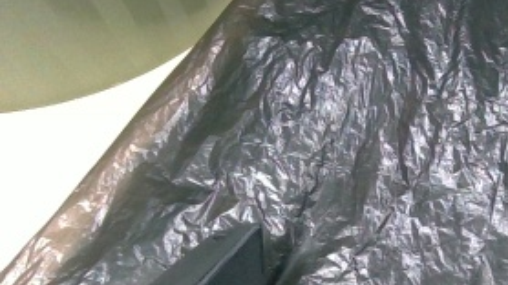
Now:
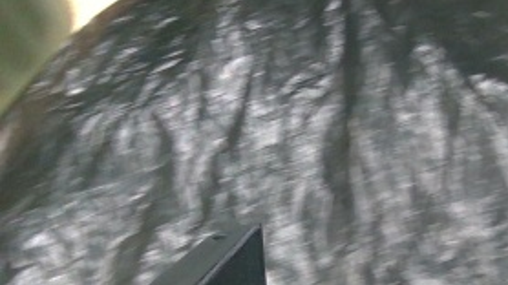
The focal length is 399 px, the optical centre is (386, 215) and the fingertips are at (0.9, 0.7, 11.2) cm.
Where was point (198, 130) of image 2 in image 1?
[408, 69]
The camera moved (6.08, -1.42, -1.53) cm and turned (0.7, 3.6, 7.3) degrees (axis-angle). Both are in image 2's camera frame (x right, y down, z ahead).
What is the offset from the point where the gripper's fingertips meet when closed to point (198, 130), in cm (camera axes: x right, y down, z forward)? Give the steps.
Match in image 1: (408, 69)
Lens distortion: small
Without the rotation = (408, 69) rotated by (-0.7, -3.6, -7.3) degrees = (365, 74)
Shift in x = 365 - 198 = 167 px
Pixels from centre = 365 - 386 = -21 px
Depth = (focal length * move right - pixels from centre * move ahead) / shift = (399 * 6.08 - (-21) * (-1.53)) / 167 = (2425.92 - 32.13) / 167 = 2393.79 / 167 = 14.3 cm
Right of the camera = (x - centre x) * depth / focal length = (198 - 386) * 14.3 / 399 = -6.7 cm
Down from the camera = (y - centre y) * depth / focal length = (130 - 215) * 14.3 / 399 = -3.0 cm
From the fingertips = (right, down, depth) - fingertips = (-6.7, -3.0, 14.3) - (0.9, 0.7, 11.2) = (-7.6, -3.7, 3.1) cm
Is that point where the fingertips would close? no
